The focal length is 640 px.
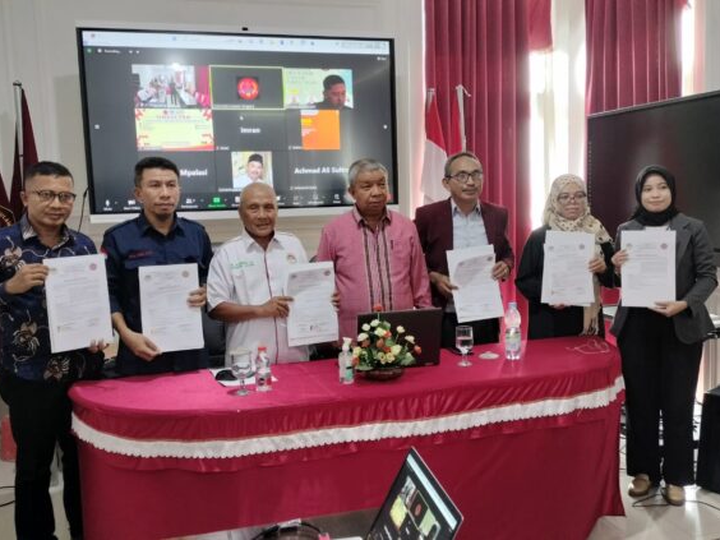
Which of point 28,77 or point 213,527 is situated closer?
point 213,527

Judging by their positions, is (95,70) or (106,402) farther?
(95,70)

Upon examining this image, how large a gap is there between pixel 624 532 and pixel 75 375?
7.88 feet

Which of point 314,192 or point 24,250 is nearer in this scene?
point 24,250

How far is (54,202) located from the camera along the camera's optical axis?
2344 millimetres

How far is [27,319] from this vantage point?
2.37m

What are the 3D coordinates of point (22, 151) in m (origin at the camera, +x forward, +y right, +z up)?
(3.60, -1.89, 0.66)

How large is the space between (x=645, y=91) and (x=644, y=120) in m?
0.90

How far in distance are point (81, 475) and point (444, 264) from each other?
1817 millimetres

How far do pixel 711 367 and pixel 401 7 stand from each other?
3.23 metres

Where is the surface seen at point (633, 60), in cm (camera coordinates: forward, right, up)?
(468, 202, 154)

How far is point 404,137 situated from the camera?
14.5 feet

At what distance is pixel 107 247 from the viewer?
2552 millimetres

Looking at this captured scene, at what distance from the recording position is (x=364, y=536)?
1.43m

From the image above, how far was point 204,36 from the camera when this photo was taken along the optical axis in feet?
12.4

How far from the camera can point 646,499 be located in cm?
305

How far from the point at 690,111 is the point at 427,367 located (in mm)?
2380

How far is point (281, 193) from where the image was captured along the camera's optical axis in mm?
3986

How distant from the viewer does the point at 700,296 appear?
279 centimetres

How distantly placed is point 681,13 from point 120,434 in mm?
4715

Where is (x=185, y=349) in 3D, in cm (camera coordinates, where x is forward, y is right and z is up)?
(250, -68, -31)
